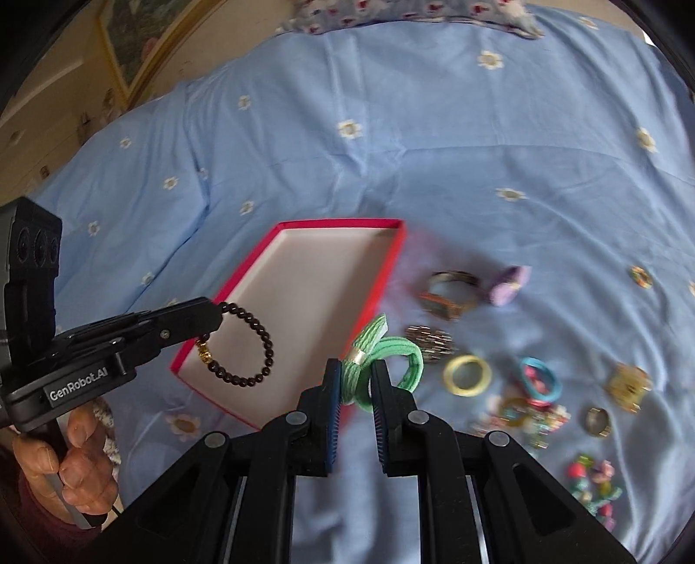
<question>How much distance separates the camera from the purple bow clip seen at <511, 280>, in cm? Round it.</question>
<answer>Approx. 21 centimetres</answer>
<question>How far off is the surface at <393, 220> from whoever took this picture, in cm? Round it.</question>
<answer>Approx. 34 centimetres</answer>
<question>Camera distance of the blue flowered bedsheet seen at <478, 143>, in cm? Round it.</question>
<answer>Approx. 37 centimetres</answer>
<question>What depth does the camera see the red-rimmed box seen at <390, 259> at, in cm? Round it.</question>
<answer>Approx. 29 centimetres</answer>
<question>Straight-line distance, the red-rimmed box seen at <390, 259> to the purple bow clip seen at <511, 280>, in cm? Round it.</question>
<answer>Approx. 13 centimetres</answer>
